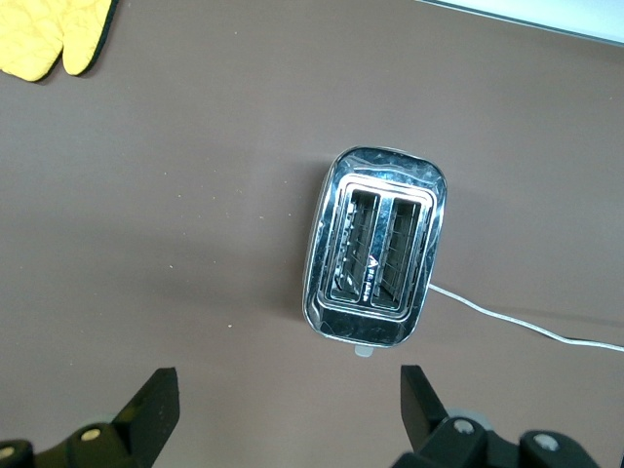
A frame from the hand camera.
Prompt: Can you tell how far the point at column 296, row 213 is from the camera in m? No need to be exact. Leave out the unit.
Response: 0.64

Prompt: How far does the camera sit from the toaster seen at column 376, row 248 in m? No need to be exact. Leave out the unit.
Response: 0.46

Prompt: I want to know how far the point at column 415, row 303 is from the camera. [m] No need to be exact. Leave out the unit.
Response: 0.47

Prompt: How far does the camera sit from the point at column 608, row 140 in m? No need to be exact. Leave out the unit.
Response: 0.65

Prompt: How far off is the point at column 608, row 140 from the toaster seen at column 376, row 248 in m? No need to be exact. Leave out the unit.
Response: 0.51

